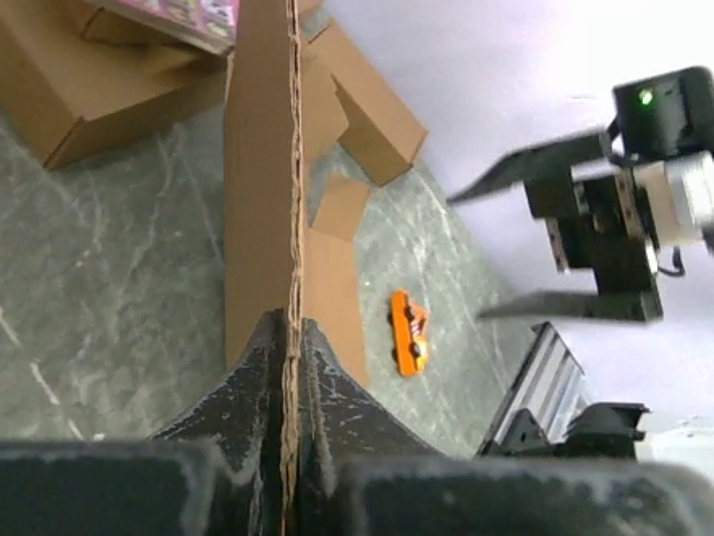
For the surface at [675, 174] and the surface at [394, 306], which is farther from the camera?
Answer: surface at [394, 306]
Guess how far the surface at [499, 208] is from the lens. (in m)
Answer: 0.883
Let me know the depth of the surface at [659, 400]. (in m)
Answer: 0.902
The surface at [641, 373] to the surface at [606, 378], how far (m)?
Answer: 0.048
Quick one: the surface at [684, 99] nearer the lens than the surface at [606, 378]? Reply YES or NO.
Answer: YES.
